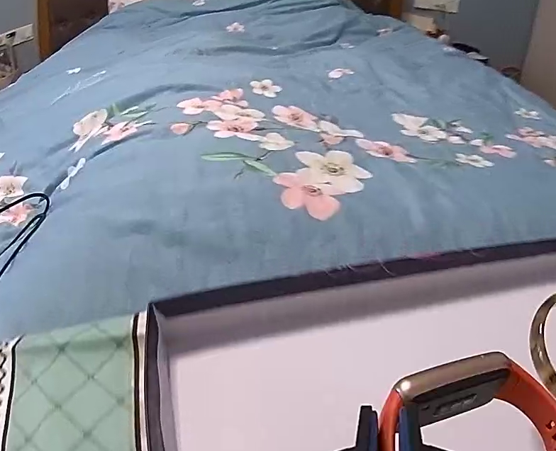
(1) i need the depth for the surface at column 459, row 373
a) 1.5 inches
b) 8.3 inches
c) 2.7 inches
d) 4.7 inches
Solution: d)
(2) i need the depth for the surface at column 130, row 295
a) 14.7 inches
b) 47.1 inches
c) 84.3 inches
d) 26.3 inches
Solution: a)
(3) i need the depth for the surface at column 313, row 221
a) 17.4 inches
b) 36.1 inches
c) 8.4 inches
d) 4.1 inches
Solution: a)
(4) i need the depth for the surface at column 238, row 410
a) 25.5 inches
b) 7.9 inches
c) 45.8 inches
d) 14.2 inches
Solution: b)
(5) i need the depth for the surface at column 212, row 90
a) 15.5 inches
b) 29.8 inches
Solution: b)
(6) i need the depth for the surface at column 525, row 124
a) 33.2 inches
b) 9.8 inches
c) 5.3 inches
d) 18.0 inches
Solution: a)
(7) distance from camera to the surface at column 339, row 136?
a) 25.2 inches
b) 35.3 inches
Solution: a)
